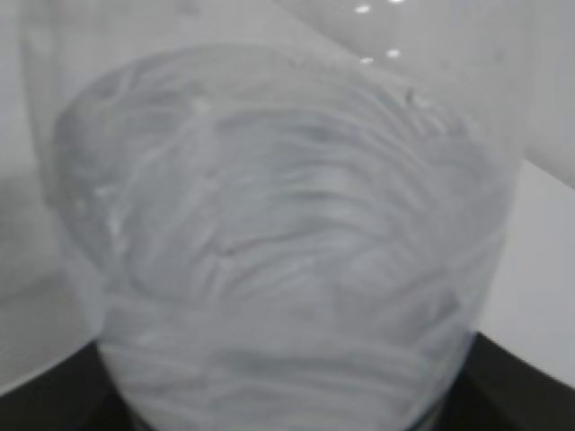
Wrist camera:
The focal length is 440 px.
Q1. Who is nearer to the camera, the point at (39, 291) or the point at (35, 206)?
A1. The point at (39, 291)

